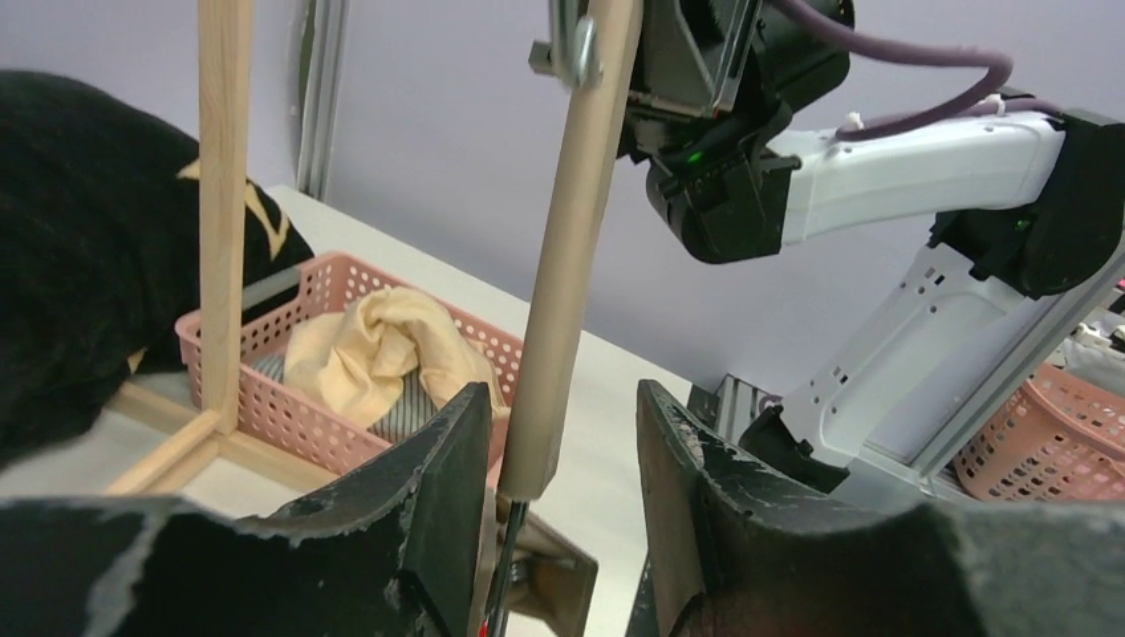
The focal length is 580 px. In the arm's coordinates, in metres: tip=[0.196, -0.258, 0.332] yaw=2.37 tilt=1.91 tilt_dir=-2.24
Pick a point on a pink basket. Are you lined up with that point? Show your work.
Pink basket: pixel (283, 418)
Where the gripper would land if lowered vertically: below the picture
Offset right in the picture ~ -0.157 m
Offset up in the picture ~ 0.239 m
Picture right, in the arm's axes = (cos(yaw), sin(yaw)) = (cos(2.37), sin(2.37)) = (-0.717, 0.697)
Picture up, in the arm's axes = (-sin(yaw), cos(yaw)) = (-0.697, -0.717)
Move = offset right * picture right + offset up * picture up = -0.157 * (-0.717, 0.697) + 0.239 * (-0.697, -0.717) = (-0.054, -0.281) m
Target = tip + move = (0.196, -0.258) + (-0.054, -0.281) = (0.142, -0.539) m
Length of the move = sqrt((-0.054)**2 + (-0.281)**2) = 0.286 m
Lined up (within 0.02 m)? 0.286 >= 0.02, so no
